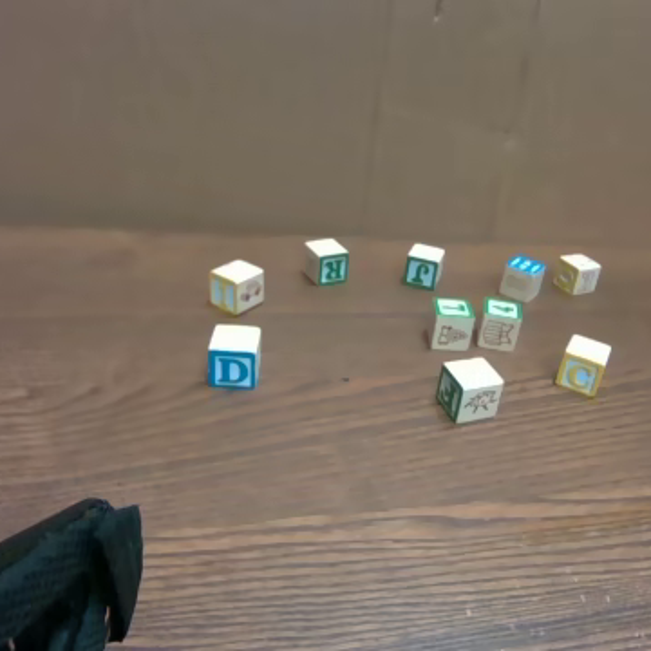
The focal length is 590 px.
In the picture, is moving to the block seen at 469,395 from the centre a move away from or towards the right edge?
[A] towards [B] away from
A
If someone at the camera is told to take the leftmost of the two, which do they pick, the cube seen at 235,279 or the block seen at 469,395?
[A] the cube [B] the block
A
